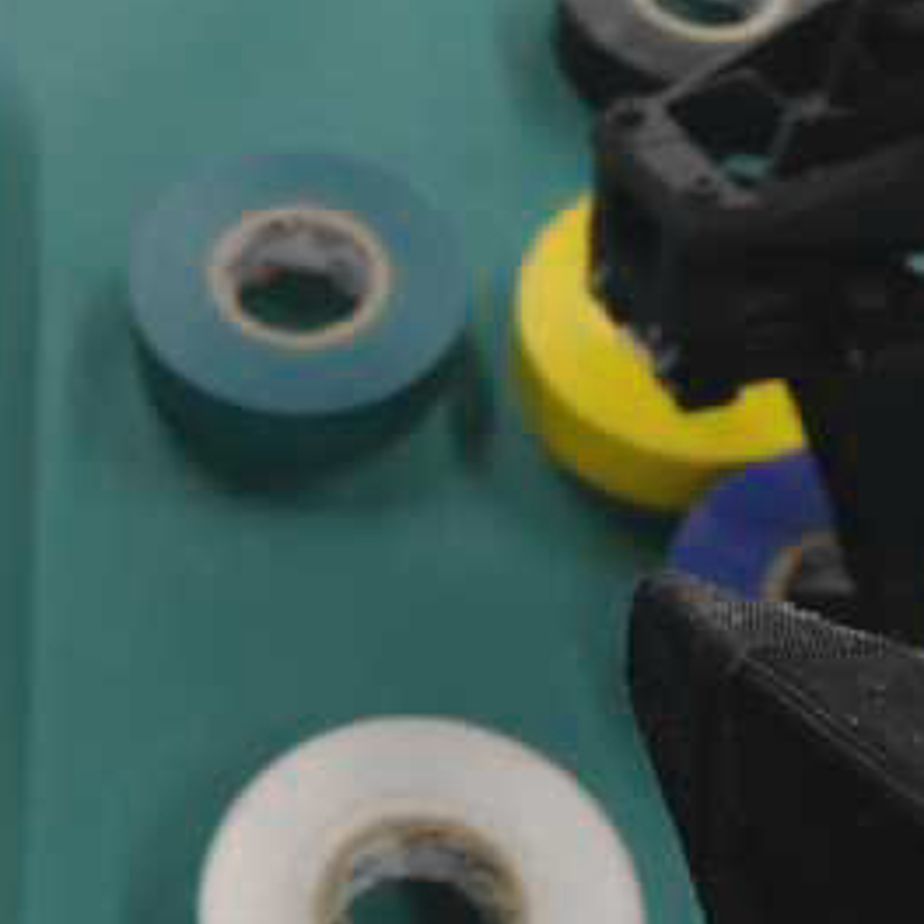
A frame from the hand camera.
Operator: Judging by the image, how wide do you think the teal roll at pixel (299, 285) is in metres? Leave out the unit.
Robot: 0.07
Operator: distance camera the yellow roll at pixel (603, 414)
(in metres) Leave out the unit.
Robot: 0.45
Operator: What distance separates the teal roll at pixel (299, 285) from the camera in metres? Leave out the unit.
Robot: 0.48
